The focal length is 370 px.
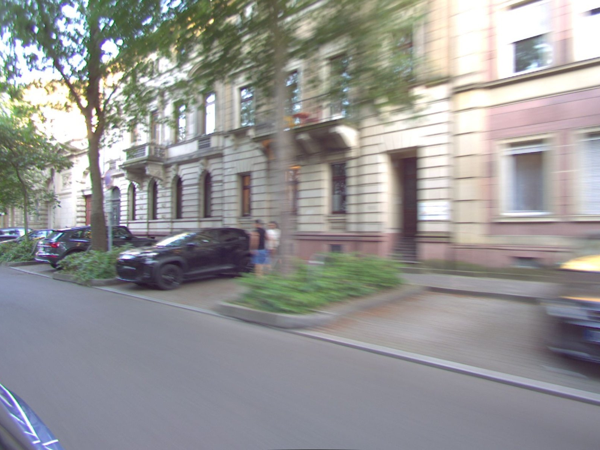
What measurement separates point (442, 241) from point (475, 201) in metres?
1.38

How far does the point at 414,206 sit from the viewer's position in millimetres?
12372

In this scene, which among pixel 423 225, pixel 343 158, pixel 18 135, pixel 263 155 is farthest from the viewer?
pixel 18 135

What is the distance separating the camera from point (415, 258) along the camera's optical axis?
1127 centimetres

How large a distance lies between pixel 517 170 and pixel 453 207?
74.2 inches

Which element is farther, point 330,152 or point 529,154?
point 330,152

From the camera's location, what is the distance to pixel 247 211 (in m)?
16.7

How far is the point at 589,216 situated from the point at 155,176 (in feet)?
62.1

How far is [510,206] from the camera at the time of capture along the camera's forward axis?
964cm

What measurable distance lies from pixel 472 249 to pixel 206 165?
507 inches

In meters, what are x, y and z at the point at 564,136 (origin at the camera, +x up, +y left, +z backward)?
(2.07, -6.35, -8.68)

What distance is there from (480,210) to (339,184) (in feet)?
20.4

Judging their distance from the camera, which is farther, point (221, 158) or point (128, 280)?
point (221, 158)

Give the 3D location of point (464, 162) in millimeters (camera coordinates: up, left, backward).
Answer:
(1665, -4530, -10070)

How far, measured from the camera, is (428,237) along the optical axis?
10.7 meters

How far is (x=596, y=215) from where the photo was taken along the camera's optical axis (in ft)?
27.0

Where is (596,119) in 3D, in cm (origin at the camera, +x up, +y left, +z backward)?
(237, -682, -831)

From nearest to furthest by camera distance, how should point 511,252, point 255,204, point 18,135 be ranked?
point 511,252 < point 255,204 < point 18,135

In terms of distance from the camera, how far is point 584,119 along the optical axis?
8.45 m

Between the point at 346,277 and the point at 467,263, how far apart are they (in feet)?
14.9

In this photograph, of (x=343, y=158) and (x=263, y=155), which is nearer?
(x=343, y=158)

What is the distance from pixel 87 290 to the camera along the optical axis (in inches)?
408

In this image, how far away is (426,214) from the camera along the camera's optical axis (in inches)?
426
